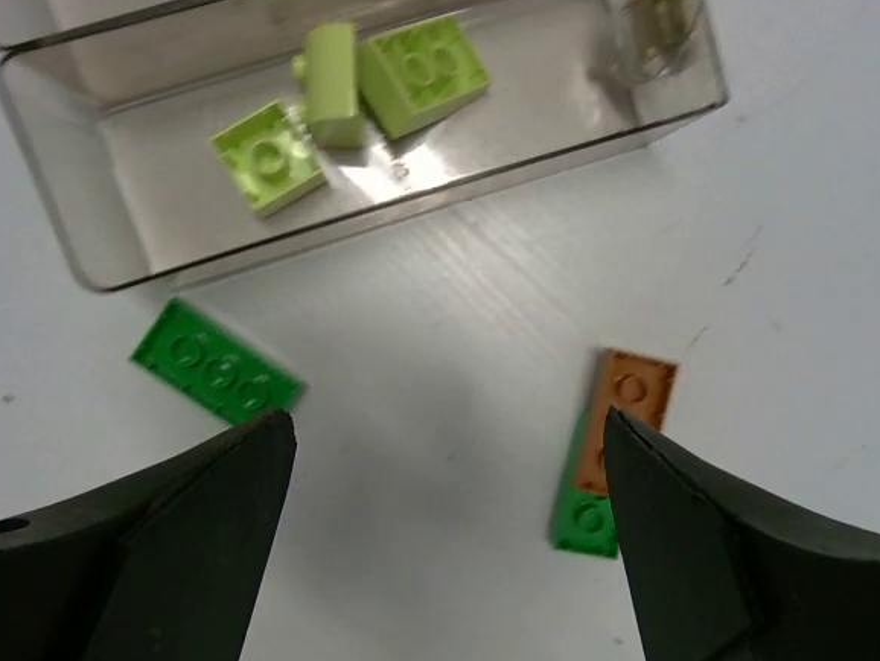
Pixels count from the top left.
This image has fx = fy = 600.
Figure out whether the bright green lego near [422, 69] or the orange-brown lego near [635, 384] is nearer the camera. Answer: The bright green lego is in front.
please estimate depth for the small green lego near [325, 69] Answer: The camera is 0.206m from the small green lego near [325, 69].
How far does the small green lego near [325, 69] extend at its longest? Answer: I'd put the small green lego near [325, 69] at 0.044m.
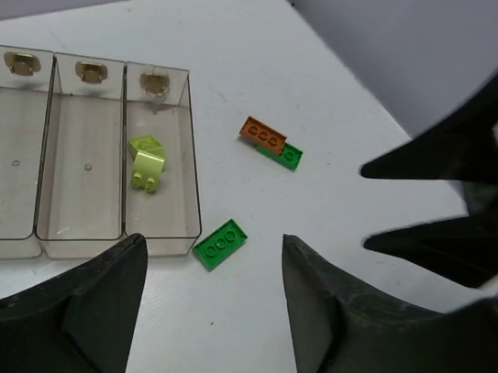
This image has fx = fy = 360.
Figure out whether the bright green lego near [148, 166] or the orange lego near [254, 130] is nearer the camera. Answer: The bright green lego is in front.
